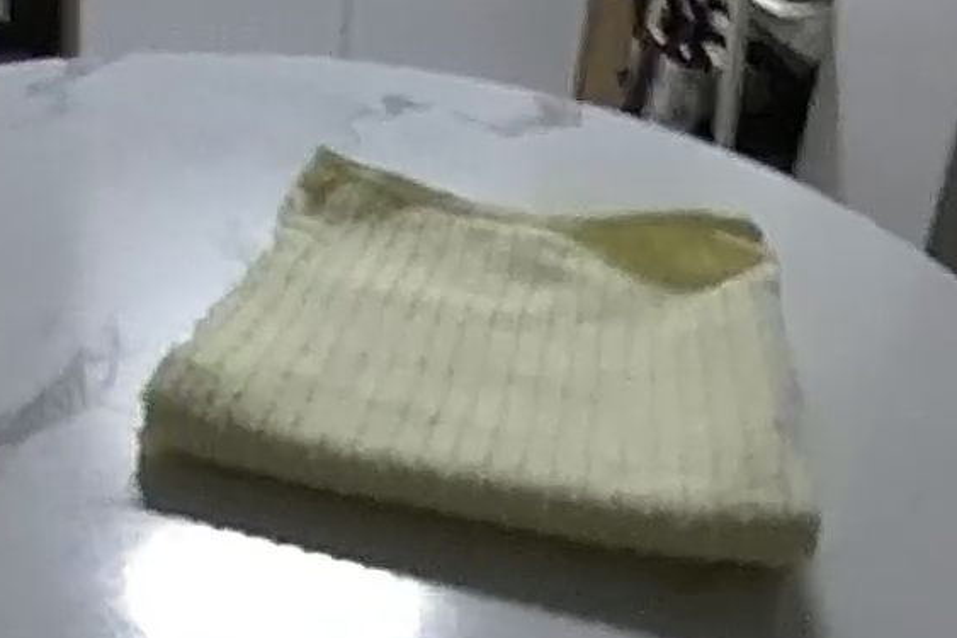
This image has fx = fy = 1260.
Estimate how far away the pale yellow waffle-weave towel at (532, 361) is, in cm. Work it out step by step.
True span ≈ 17.0 cm
Edge pixels: (208, 310), (800, 404)
Apparent span = √((800 − 208)² + (404 − 310)²) = 599 px
Depth = focal length × true span / apparent span = 1260 × 17.0 / 599 = 35.8 cm
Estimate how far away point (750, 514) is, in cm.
29.0
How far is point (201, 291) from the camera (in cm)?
41.1
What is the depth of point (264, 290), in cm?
38.1
